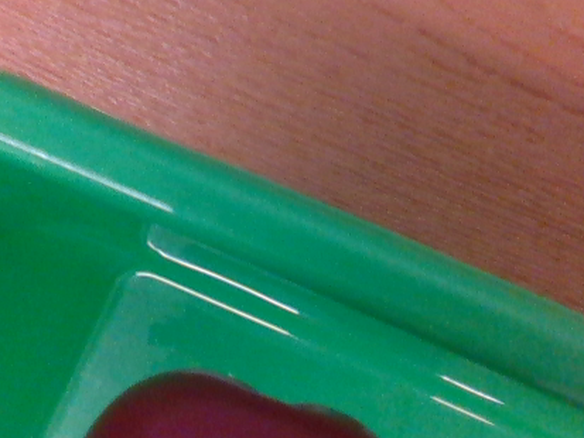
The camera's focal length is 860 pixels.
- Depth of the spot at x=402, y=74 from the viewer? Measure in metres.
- Approximately 0.261 m.
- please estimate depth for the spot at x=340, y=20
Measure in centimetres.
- Approximately 26.1 cm.
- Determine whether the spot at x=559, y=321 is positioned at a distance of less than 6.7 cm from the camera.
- Nope.
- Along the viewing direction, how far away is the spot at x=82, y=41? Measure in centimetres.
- Approximately 26.2 cm.
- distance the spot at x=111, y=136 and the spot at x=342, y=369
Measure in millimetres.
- Approximately 146 mm.
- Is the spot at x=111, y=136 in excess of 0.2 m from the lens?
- Nope.
